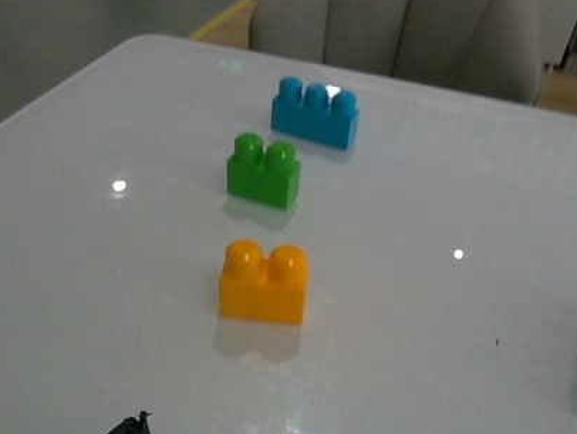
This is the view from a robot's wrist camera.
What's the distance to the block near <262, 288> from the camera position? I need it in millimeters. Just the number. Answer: 408
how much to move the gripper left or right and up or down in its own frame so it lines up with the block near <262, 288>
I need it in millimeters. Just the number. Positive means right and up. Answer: -45, -134
